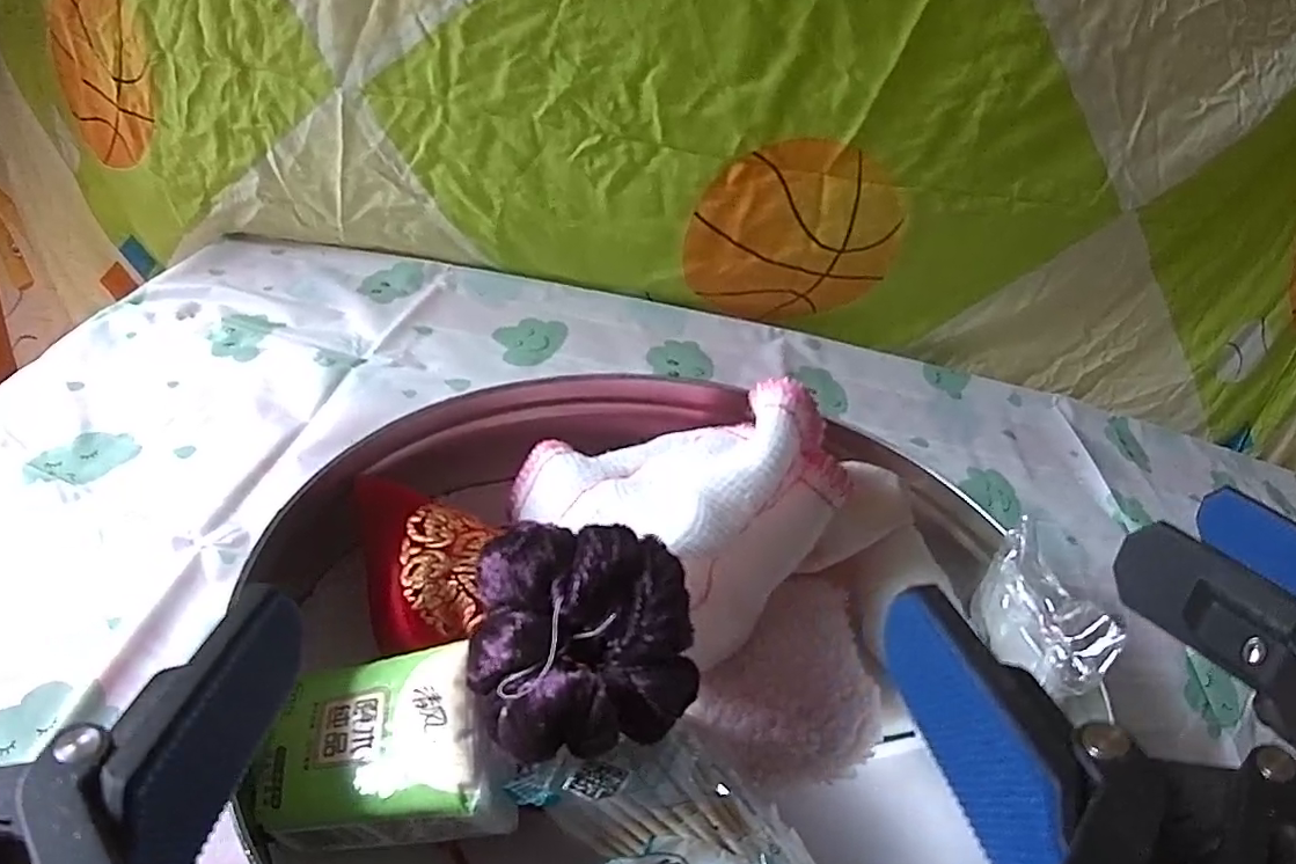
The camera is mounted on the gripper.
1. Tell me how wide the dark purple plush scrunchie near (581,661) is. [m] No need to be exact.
Looks like 0.05 meters.
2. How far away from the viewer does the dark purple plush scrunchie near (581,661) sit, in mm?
About 152 millimeters from the camera.
